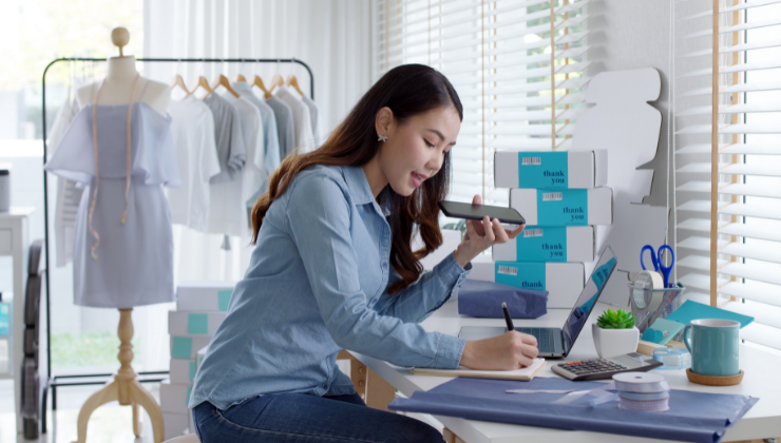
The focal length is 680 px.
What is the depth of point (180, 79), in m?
3.005
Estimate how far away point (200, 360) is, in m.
2.498
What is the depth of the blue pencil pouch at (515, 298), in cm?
161.5
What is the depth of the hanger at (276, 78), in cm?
310.7
